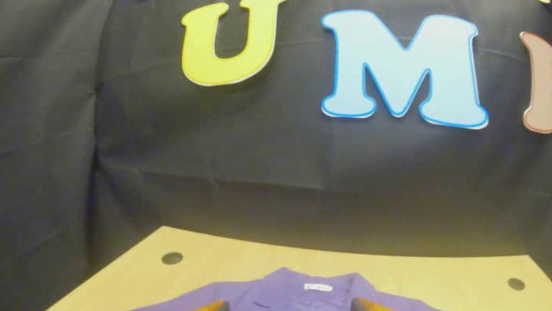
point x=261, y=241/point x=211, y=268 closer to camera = point x=211, y=268
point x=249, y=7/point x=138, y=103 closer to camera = point x=249, y=7
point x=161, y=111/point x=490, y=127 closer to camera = point x=490, y=127
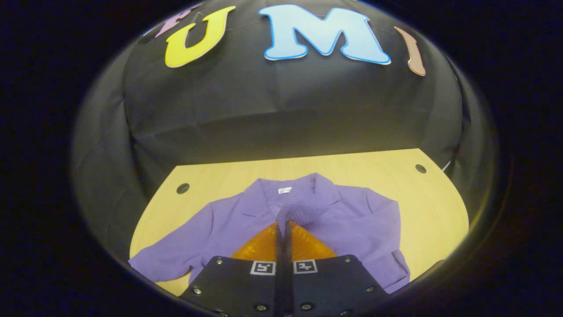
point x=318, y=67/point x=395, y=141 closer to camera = point x=318, y=67
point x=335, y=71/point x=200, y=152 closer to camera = point x=335, y=71
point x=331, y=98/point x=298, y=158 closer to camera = point x=331, y=98
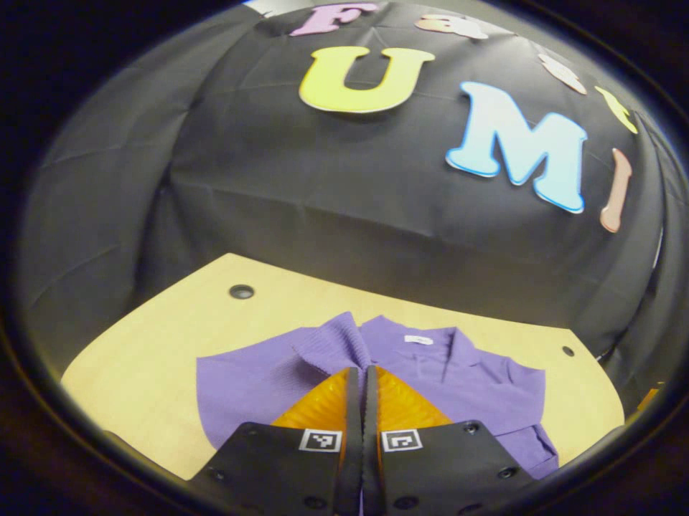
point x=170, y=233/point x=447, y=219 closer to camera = point x=447, y=219
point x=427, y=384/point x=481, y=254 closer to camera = point x=427, y=384
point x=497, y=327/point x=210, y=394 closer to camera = point x=210, y=394
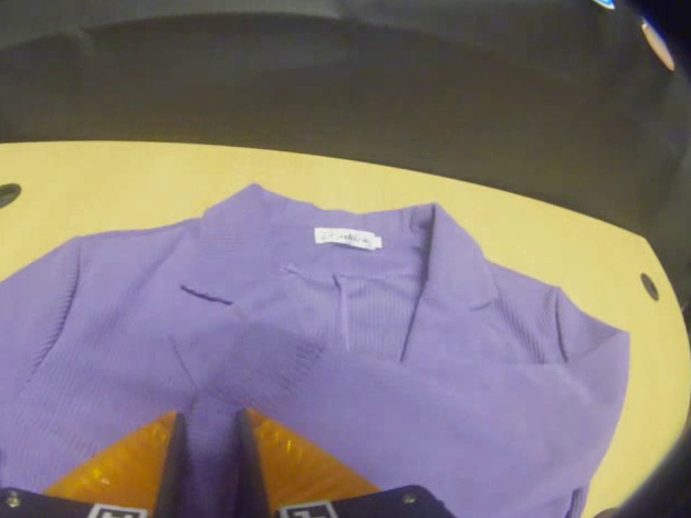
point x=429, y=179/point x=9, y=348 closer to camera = point x=9, y=348
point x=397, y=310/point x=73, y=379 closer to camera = point x=73, y=379
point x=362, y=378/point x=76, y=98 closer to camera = point x=362, y=378
